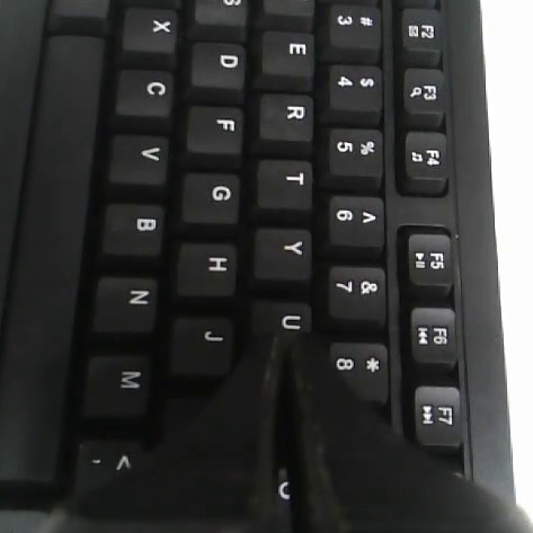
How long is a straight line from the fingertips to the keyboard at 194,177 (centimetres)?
Roughly 6.3 cm.

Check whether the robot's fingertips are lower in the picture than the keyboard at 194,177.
Yes.

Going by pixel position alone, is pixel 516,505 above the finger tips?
No.

